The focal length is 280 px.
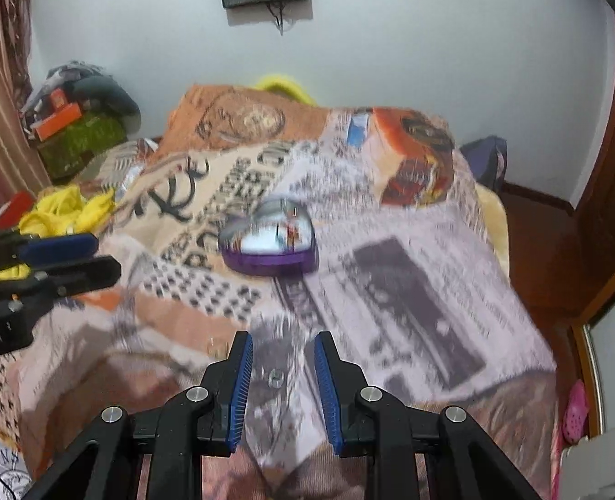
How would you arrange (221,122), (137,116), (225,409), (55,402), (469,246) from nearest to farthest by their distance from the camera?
(225,409) < (55,402) < (469,246) < (221,122) < (137,116)

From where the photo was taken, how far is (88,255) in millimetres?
147

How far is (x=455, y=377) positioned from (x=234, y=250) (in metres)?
0.22

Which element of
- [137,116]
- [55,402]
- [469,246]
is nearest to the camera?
[55,402]

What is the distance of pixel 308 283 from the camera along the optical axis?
0.26 m

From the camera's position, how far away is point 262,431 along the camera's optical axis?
6.25 inches

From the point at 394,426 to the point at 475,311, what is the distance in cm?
21.1

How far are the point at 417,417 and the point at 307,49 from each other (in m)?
1.49

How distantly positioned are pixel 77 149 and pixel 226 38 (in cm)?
100.3

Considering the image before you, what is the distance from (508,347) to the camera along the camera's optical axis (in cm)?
19.3

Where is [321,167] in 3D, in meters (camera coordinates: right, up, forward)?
(0.022, 0.123, 0.411)

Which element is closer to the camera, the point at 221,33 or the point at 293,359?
the point at 293,359

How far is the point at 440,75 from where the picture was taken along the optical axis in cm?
111.5

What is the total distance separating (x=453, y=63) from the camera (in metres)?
1.05

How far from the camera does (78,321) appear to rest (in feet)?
0.62

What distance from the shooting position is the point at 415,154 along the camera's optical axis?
57.5cm

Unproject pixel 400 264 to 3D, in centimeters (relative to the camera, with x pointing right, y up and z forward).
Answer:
(9.3, -1.3, 27.3)

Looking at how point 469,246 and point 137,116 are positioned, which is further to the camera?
point 137,116

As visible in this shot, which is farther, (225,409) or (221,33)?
(221,33)

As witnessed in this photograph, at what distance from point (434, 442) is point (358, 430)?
24 mm

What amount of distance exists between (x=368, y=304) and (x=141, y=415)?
202 millimetres

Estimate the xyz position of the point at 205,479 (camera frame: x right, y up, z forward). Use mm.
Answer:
(-60, -142, 124)

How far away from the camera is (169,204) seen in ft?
1.15
